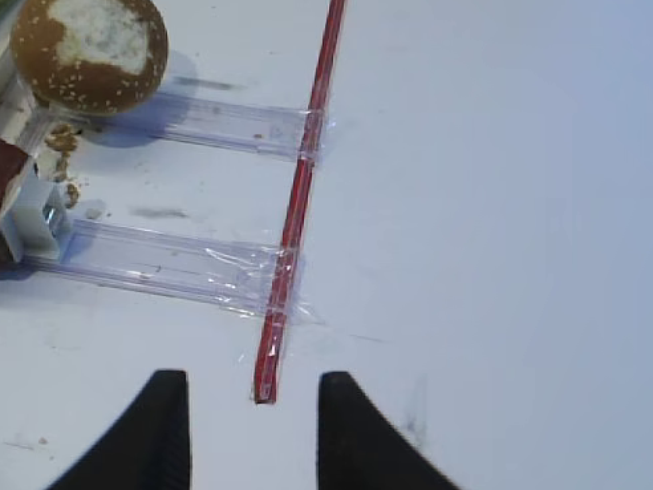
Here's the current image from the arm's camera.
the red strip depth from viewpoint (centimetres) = 35.8
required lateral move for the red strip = right
